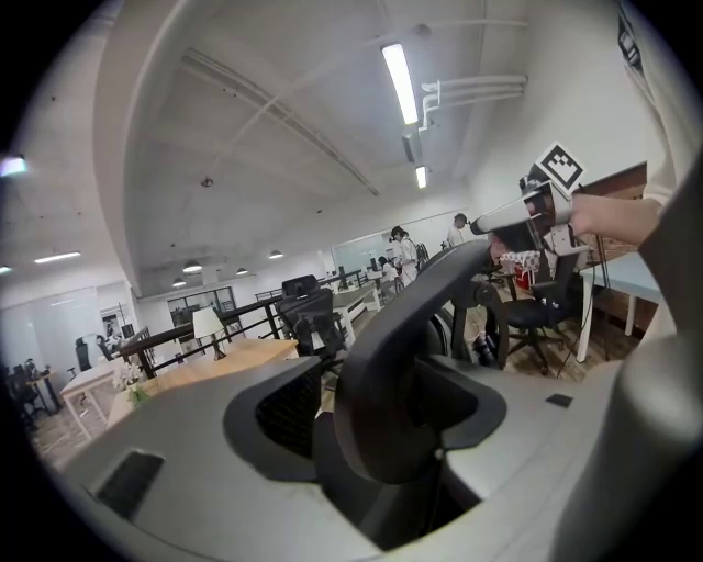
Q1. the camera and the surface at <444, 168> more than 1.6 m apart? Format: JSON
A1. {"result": true}

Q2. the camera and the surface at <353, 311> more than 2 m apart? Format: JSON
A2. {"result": true}

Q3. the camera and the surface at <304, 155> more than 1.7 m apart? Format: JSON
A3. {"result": true}

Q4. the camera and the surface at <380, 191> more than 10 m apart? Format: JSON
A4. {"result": false}

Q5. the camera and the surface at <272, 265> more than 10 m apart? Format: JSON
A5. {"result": false}

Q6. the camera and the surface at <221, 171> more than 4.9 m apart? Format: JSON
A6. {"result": false}

